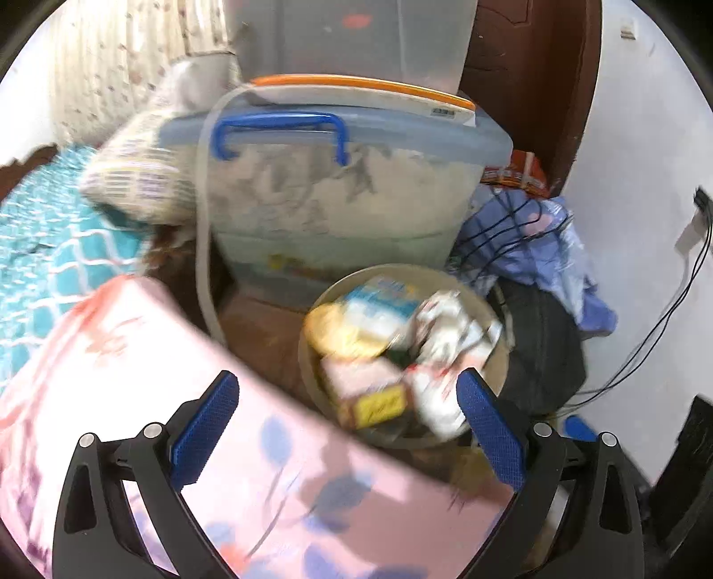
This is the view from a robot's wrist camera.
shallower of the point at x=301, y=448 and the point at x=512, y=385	point at x=301, y=448
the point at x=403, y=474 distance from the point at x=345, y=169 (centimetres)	28.9
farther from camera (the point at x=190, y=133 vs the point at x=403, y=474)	point at x=190, y=133
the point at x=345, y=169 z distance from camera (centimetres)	26.9
